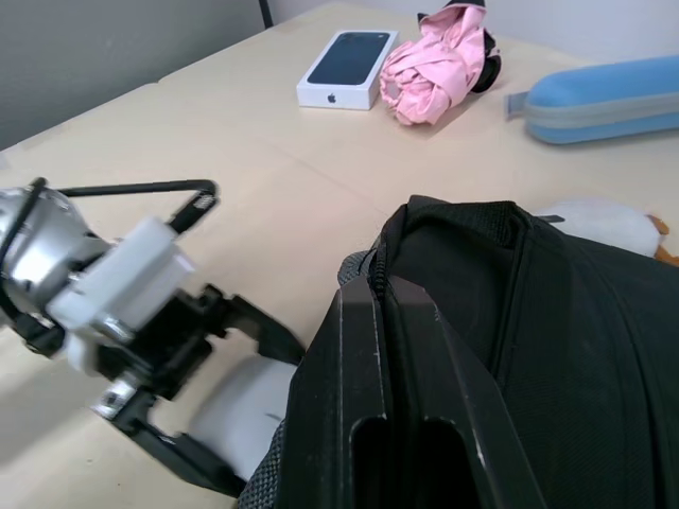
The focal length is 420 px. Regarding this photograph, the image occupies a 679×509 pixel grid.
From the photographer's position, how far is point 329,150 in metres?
0.461

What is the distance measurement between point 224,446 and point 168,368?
4.8cm

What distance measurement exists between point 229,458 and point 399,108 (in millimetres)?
385

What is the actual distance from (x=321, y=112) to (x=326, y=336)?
0.487 meters

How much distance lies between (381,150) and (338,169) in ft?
0.177

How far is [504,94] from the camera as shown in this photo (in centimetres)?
50.6

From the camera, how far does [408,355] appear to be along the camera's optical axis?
6.5 centimetres

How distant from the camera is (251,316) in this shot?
0.238 metres

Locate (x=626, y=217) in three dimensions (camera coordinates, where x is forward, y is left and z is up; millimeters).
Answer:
(306, -215, 25)

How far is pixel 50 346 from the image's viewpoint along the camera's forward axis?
0.694ft

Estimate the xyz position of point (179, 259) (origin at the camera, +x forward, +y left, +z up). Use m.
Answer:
(0.194, 0.074, -0.004)

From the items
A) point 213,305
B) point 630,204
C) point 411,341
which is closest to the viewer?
point 411,341

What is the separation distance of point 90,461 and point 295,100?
1.498 ft

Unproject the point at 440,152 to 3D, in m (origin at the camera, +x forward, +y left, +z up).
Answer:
(0.434, -0.107, 0.104)

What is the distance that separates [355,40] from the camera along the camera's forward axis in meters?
0.597

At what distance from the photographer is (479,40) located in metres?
0.483

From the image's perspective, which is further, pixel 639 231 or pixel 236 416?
pixel 639 231

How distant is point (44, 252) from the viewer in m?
0.199

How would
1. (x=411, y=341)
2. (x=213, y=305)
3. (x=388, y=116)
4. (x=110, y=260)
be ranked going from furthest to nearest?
(x=388, y=116)
(x=213, y=305)
(x=110, y=260)
(x=411, y=341)

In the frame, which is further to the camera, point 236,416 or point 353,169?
point 353,169

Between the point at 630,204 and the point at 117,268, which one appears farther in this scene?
the point at 630,204

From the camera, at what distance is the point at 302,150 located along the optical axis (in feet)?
1.531

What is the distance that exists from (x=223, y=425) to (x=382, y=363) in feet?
0.575
